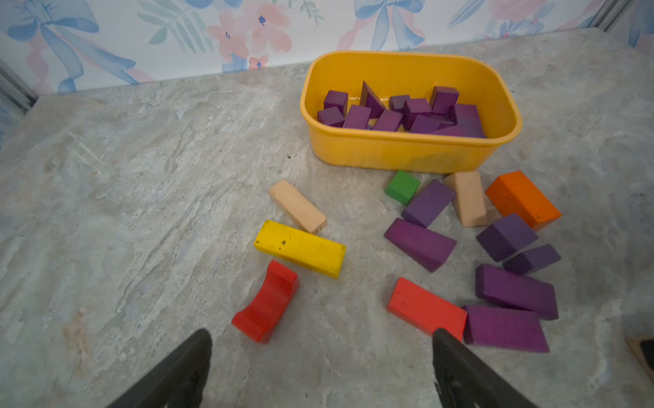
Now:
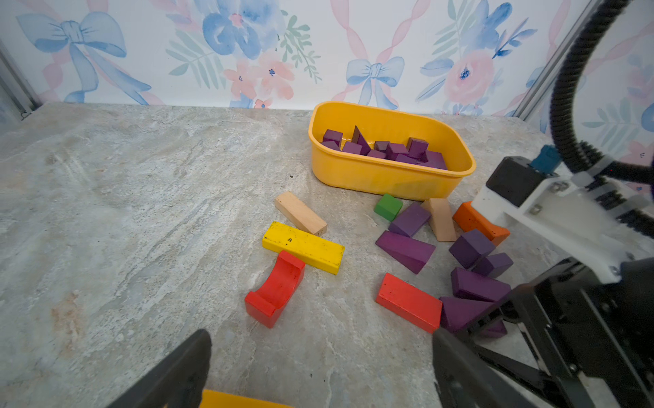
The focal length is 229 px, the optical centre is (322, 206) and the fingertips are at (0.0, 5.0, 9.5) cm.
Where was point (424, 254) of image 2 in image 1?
[442, 252]
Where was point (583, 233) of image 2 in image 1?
out of view
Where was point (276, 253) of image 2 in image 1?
[270, 256]
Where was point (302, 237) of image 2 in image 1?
[298, 238]
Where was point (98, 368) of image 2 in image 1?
[106, 387]
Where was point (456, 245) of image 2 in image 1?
[485, 234]
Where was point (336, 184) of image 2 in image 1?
[340, 163]
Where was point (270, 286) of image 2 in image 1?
[260, 303]
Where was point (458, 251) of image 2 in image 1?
[488, 241]
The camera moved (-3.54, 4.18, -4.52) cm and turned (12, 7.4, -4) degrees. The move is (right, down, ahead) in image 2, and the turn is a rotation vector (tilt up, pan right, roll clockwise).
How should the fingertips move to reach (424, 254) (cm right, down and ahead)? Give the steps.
Same point in image 1: (442, 252)
Lens distortion: small
Corrected for the turn = (442, 252) rotated by (-12, -7.4, 4) degrees = (408, 308)
Parallax in y = 308 - 254 = 54 px
Pixels from centre = 308 - 206 = 102 px
Depth = (focal length × move down - pixels from centre × move ahead) / parallax = (229 × 4.18 - 102 × (-4.52)) / 54 = (957.22 - (-461.04)) / 54 = 1418.26 / 54 = 26.3 cm
Right of the camera ≈ 11.7 cm
Down from the camera ≈ 5.1 cm
From the fingertips = (right, down, depth) - fingertips = (11.7, 5.1, 26.3) - (0.0, 5.0, 9.5) = (11.7, 0.1, 16.8) cm
Would the fingertips close on that exact spot? no
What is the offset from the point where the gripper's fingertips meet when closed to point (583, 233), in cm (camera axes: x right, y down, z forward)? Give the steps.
Same point in image 1: out of view, so can't triangulate
Depth ≈ 14.1 cm
Right of the camera ≈ 16.1 cm
Down from the camera ≈ 1.5 cm
From the fingertips = (right, down, depth) - fingertips = (16.1, 1.5, 14.1) - (0.0, 5.0, 9.5) = (16.1, -3.5, 4.6) cm
Would the fingertips close on that exact spot? no
